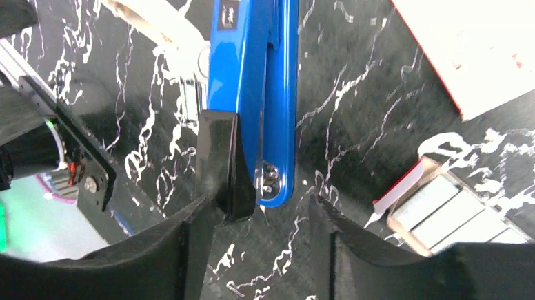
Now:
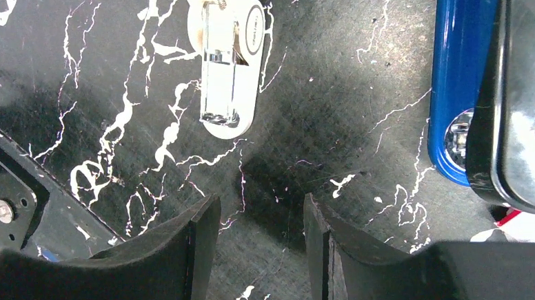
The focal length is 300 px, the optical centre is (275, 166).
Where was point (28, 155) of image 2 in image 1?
[103, 148]
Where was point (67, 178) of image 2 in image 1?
[124, 163]
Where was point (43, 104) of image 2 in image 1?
[108, 113]
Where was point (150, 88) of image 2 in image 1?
[163, 101]
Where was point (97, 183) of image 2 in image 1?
[139, 167]
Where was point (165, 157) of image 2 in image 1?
[175, 149]
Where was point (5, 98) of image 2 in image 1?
[89, 109]
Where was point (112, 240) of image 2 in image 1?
[151, 207]
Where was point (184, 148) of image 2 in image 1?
[185, 143]
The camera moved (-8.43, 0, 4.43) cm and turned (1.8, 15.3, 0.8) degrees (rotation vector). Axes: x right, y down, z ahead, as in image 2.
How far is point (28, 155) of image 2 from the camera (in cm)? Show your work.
Same point in image 1: (103, 148)
Lens distortion: small
With the camera's turn undone = (103, 148) rotated by (-1.8, -15.3, -0.8) degrees = (-26, 158)
Shift in x = -26 - 28 = -54 px
Pixels from centre = -26 - 275 = -301 px
Depth = (focal length · move right - pixels from centre · move ahead) / shift = (300 · (-8.43) - (-301) · 4.43) / (-54) = (-2529 - (-1333.43)) / (-54) = -1195.57 / (-54) = 22.1 cm
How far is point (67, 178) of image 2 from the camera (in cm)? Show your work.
Same point in image 1: (124, 163)
Lens distortion: small
With the camera's turn undone = (124, 163) rotated by (-1.8, -15.3, -0.8) degrees = (5, 176)
Shift in x = 5 - 67 = -62 px
Pixels from centre = 5 - 275 = -270 px
Depth = (focal length · move right - pixels from centre · move ahead) / shift = (300 · (-8.43) - (-270) · 4.43) / (-62) = (-2529 - (-1196.1)) / (-62) = -1332.9 / (-62) = 21.5 cm
